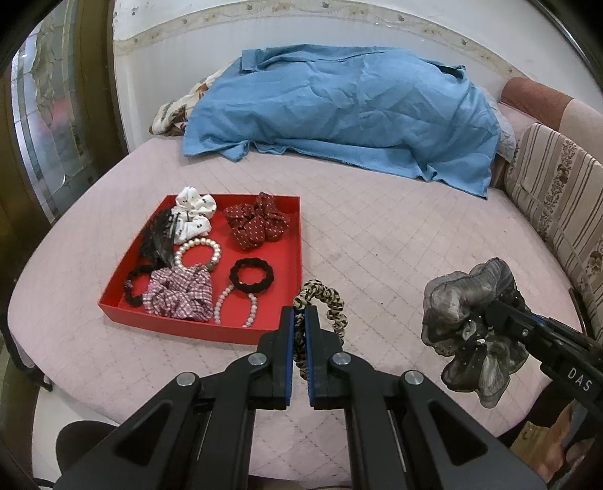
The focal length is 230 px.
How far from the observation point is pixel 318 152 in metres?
0.584

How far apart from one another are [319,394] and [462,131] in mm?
774

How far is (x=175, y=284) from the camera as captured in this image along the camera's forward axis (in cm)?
23.2

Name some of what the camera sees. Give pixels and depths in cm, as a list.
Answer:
- bed (377, 233): 37.0 cm
- grey sheer scrunchie (464, 302): 12.4 cm
- white scrunchie (192, 211): 32.8 cm
- red dotted scrunchie (256, 222): 31.0 cm
- leopard-print scrunchie (328, 302): 13.6 cm
- checked scrunchie (176, 296): 21.6 cm

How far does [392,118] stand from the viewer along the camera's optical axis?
51.3 centimetres

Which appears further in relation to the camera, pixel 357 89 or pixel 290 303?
pixel 357 89

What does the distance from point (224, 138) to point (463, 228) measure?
648 millimetres

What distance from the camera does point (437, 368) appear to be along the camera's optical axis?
20.2 centimetres

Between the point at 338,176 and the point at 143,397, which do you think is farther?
the point at 338,176

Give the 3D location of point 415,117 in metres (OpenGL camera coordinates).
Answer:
(0.317, 0.372, -0.502)

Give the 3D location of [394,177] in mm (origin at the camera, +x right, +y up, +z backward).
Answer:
(241, 192, -537)

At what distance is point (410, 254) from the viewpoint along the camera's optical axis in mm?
341

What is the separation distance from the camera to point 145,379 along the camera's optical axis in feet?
0.574

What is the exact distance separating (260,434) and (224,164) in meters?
0.548

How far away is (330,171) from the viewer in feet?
1.721

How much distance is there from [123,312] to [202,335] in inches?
3.74

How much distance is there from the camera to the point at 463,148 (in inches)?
21.20
